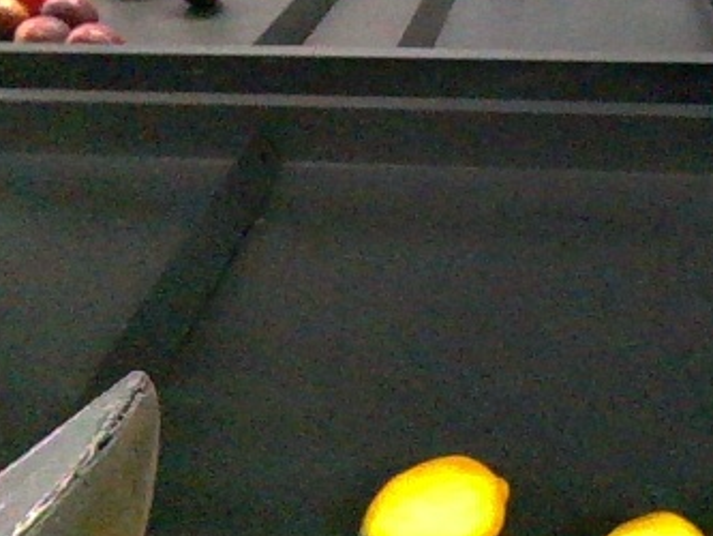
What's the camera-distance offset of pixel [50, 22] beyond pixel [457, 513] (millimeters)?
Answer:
Around 642mm, I think.
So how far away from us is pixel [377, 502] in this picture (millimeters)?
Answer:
Estimated at 533mm.
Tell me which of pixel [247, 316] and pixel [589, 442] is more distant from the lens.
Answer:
Pixel [247, 316] is deeper.
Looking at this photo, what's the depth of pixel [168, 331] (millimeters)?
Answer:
I'd estimate 722mm.
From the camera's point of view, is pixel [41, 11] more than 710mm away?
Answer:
yes
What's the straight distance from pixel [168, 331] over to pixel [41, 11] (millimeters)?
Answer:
Best guess: 707mm.
